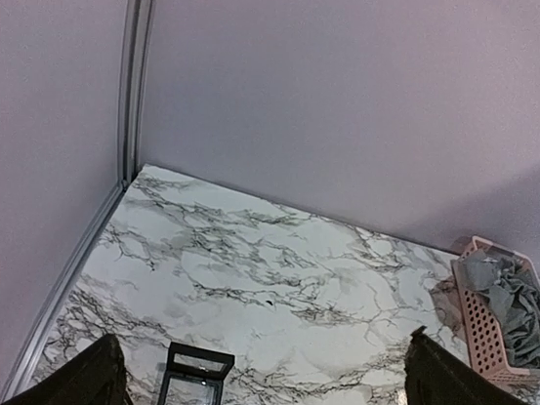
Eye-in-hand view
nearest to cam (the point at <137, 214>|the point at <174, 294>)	point at <174, 294>
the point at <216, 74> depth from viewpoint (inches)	18.2
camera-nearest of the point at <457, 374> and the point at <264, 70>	point at <457, 374>
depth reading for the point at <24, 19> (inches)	7.7
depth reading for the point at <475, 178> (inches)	20.7
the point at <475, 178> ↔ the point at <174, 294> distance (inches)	21.2
